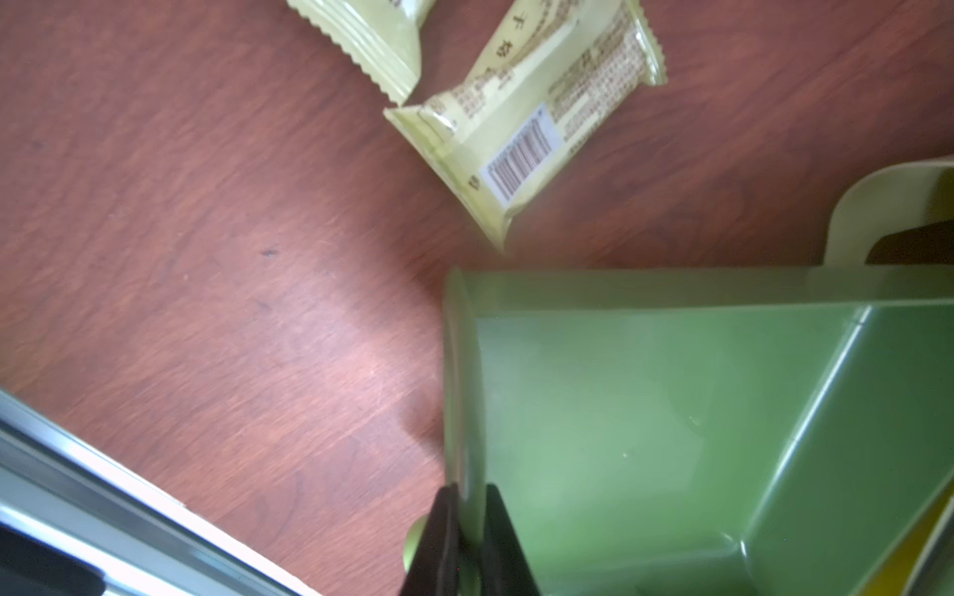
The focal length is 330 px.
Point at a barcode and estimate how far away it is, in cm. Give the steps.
Location: (534, 141)
Endpoints: (491, 190), (553, 123)
Size in pixels = sqrt((553 - 491)^2 + (190 - 123)^2) = 91 px
Actual size ≈ 2.7 cm
Depth = focal length * actual size / size in pixels = 330 * 2.7 / 91 = 9.8 cm
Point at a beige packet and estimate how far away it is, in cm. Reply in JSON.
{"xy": [568, 54], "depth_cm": 9.6}
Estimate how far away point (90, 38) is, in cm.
8.9
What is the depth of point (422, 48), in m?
0.104
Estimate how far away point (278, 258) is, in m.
0.118
